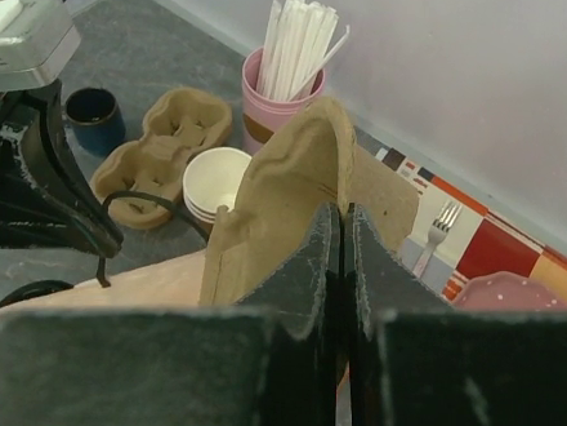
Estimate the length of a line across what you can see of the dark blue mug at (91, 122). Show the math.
Physical span: about 6.4 cm
Endpoints: (73, 132), (119, 109)
Span in the image = sqrt((119 - 73)^2 + (132 - 109)^2) = 51 px
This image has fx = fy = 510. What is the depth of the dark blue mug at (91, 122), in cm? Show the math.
Depth = focal length * physical span / span in the image = 510 * 6.4 / 51 = 64.0 cm
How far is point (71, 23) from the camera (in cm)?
22.8
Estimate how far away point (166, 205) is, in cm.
59.8
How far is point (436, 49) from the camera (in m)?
0.675
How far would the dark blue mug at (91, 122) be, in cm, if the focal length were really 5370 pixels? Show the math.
Depth = focal length * physical span / span in the image = 5370 * 6.4 / 51 = 673.9 cm
